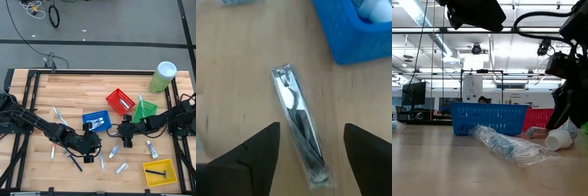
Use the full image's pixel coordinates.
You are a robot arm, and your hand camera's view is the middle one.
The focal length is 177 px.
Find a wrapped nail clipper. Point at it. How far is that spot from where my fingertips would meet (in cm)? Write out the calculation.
Where the fingertips would meet: at (316, 129), depth ≈ 10.9 cm
Wrapped nail clipper: at (300, 125), depth ≈ 10.8 cm
Ahead = object depth - fingertip depth = 10.8 - 10.9 = -0.1 cm
Right of the fingertips ≈ -1.0 cm
Down from the fingertips ≈ -0.3 cm
Total distance = √(ahead² + right² + down²) = √((-0.1)² + (-1.0)² + (-0.3)²) = 1.0 cm
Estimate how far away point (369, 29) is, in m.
0.077
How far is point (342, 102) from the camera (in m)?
0.125
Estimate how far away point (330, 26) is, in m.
0.117
